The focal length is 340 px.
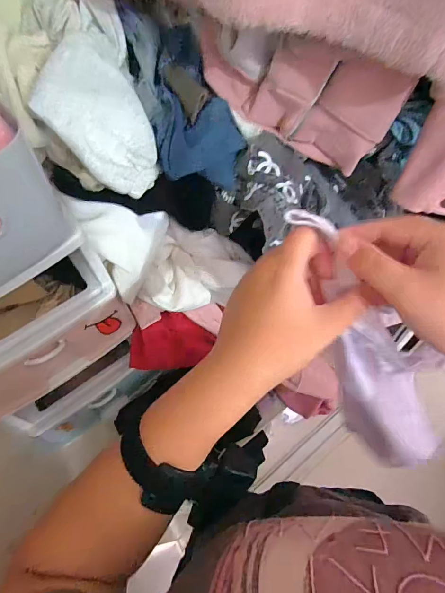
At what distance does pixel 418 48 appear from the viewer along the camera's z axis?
29.9 cm

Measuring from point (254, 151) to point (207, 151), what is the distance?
0.205 feet

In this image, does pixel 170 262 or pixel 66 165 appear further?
pixel 170 262

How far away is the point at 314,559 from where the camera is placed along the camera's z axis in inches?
7.97

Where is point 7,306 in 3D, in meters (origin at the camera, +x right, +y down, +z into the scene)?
(-0.286, 0.013, 0.457)

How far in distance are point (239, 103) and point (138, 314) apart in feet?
1.105

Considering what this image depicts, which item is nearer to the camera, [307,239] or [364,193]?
[307,239]

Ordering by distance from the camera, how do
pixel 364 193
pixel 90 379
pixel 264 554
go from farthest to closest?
1. pixel 90 379
2. pixel 364 193
3. pixel 264 554

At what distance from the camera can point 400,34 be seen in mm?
299

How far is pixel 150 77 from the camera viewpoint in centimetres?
44.3

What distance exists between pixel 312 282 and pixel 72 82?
36.6cm

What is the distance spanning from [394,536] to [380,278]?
16.2 cm

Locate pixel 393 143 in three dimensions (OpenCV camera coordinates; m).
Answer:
(0.296, -0.266, 0.595)

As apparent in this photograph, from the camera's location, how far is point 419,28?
0.289m

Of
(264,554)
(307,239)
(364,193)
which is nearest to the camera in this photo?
(264,554)

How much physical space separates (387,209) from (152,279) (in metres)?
0.374

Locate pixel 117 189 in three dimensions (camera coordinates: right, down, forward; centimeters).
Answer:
(-13.4, -13.6, 43.7)

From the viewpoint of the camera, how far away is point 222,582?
19.6 cm

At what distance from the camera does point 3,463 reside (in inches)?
20.57

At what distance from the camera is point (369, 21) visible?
0.302 metres

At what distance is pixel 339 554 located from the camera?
0.668ft

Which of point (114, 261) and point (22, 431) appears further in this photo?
point (22, 431)

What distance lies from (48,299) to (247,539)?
1.267 feet
